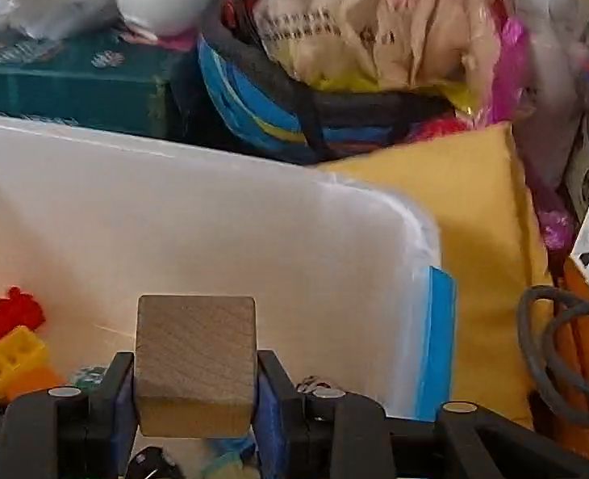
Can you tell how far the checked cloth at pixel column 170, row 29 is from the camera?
Checked cloth not visible.
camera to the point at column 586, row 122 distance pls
541 millimeters.
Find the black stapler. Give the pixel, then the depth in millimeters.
Black stapler not visible.
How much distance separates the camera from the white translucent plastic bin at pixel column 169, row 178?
281 millimeters.
